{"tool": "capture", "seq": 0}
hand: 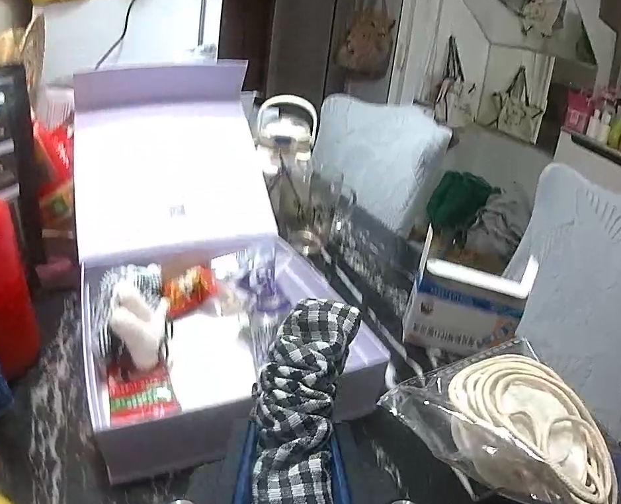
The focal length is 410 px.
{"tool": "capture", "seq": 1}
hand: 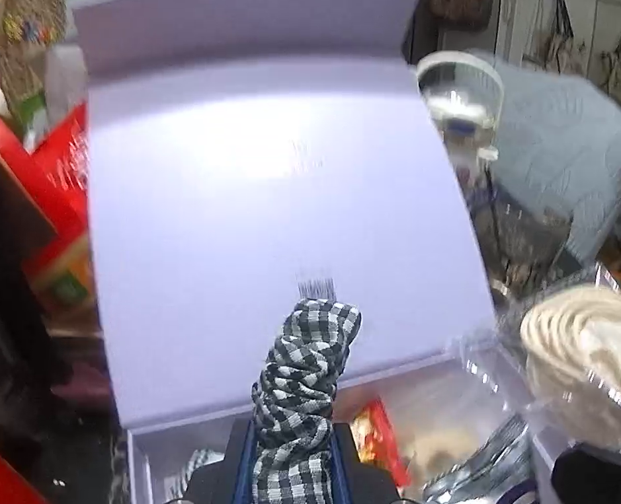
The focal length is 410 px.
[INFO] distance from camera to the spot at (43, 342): 20.0 centimeters
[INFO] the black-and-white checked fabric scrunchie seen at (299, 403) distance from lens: 10.1 centimeters
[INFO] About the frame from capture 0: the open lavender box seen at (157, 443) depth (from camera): 22.5 centimeters
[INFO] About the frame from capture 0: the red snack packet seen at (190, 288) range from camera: 39.4 centimeters
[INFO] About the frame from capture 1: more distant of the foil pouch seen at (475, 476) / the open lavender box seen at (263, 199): the open lavender box
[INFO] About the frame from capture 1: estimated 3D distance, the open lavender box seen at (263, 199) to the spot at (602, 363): 17.8 centimeters
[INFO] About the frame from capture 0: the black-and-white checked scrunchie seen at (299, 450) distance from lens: 9.4 centimeters
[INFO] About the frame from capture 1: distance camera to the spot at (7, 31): 28.2 centimeters
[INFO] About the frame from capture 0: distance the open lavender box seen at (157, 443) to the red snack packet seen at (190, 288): 19.0 centimeters
